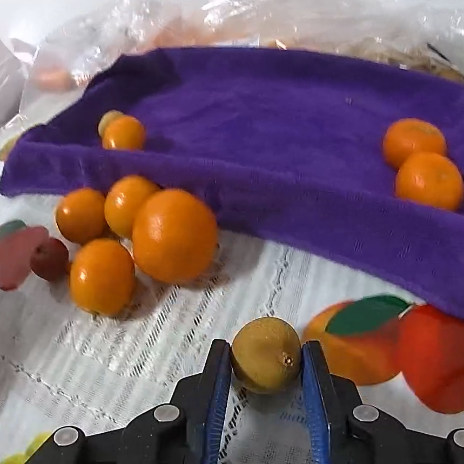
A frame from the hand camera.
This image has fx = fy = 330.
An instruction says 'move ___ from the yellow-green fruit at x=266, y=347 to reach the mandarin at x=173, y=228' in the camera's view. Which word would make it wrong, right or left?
right
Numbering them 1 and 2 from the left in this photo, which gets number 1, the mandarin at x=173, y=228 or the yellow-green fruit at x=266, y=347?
the mandarin
